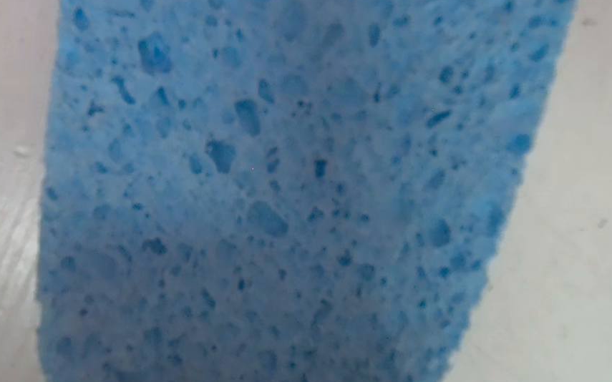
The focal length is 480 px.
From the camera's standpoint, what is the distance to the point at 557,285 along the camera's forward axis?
0.110m

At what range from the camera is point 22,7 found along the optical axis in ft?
0.241

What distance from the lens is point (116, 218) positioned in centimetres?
7.4

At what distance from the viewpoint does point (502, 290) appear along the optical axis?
10.7 cm

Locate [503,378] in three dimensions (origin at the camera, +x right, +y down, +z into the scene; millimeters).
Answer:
(41, 37, 113)

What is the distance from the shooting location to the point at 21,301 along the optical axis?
8.7cm

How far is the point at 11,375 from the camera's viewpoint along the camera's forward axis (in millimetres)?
90

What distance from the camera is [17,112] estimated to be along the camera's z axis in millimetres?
78

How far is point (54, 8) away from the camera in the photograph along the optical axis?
0.245ft

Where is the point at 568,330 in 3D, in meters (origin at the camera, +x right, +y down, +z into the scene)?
(0.054, 0.027, 0.113)
